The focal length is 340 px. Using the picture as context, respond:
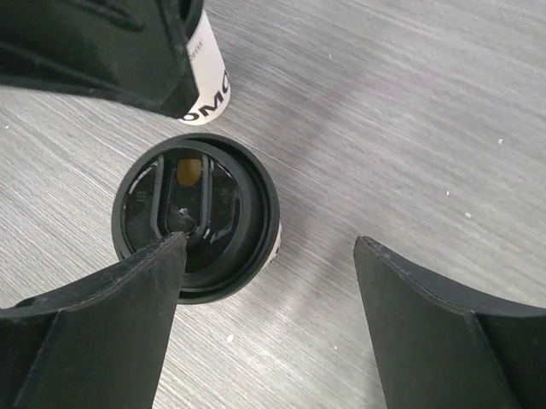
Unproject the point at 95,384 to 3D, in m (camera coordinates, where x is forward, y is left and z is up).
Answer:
(0.077, 0.041, -0.042)

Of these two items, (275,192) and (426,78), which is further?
(426,78)

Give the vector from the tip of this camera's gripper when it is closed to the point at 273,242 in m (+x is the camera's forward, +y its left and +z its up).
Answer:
(0.015, -0.002, -0.001)

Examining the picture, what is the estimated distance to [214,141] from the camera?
0.18 meters

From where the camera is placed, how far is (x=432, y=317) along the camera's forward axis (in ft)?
0.26

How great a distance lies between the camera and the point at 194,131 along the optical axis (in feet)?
0.99

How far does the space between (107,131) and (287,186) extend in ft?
0.61

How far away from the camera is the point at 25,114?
1.120 ft

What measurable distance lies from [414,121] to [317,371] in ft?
0.69

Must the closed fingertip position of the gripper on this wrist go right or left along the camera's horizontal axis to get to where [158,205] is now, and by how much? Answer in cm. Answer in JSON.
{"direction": "left", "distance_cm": 5.3}

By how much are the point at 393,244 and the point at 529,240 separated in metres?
0.10

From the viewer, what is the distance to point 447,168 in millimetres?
259

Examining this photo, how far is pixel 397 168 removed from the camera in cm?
26.6

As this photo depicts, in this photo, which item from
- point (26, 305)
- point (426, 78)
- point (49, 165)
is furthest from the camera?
point (49, 165)

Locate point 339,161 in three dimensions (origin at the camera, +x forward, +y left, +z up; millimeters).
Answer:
(275, -53, 35)

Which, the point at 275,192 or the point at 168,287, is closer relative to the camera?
the point at 168,287

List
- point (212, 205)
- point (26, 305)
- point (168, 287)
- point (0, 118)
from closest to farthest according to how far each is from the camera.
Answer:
point (26, 305) → point (168, 287) → point (212, 205) → point (0, 118)

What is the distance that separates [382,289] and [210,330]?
192mm

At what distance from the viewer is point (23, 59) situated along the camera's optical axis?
0.255 feet

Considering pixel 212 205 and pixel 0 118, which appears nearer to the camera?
pixel 212 205

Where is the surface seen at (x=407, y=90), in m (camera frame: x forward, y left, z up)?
(0.276, -0.111, 0.094)

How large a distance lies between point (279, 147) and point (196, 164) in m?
0.13

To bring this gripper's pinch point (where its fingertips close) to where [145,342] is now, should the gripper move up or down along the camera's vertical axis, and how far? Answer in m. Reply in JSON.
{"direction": "down", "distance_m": 0.026}

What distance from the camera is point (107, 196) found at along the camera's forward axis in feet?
1.01

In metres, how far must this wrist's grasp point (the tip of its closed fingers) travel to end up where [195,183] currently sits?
0.05

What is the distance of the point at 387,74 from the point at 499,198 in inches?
5.21

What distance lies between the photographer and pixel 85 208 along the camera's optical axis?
30.8cm
